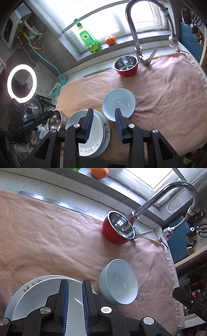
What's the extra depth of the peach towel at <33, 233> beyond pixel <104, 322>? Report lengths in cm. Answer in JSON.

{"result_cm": 21.3}

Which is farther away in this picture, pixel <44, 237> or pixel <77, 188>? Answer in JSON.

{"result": "pixel <77, 188>"}

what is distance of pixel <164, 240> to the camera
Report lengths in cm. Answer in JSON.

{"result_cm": 74.5}

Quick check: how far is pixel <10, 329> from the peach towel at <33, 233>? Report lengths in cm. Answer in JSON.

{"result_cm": 27.2}

